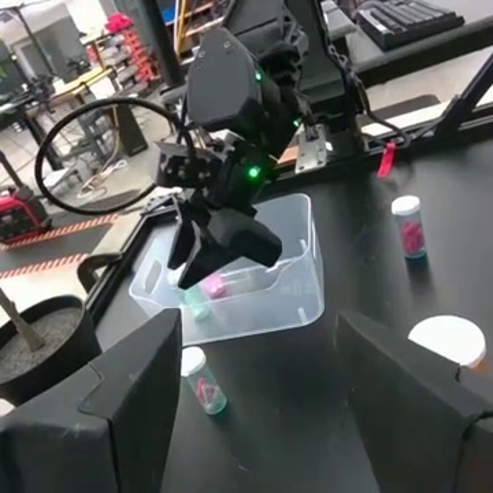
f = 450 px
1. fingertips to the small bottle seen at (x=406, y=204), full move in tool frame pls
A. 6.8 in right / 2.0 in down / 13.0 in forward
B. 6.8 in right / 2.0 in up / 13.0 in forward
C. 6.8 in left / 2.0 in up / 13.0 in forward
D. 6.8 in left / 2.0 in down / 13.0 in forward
A. 6.8 in right / 2.0 in down / 13.0 in forward
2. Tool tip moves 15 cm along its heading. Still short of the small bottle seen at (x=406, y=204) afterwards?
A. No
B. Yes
B. Yes
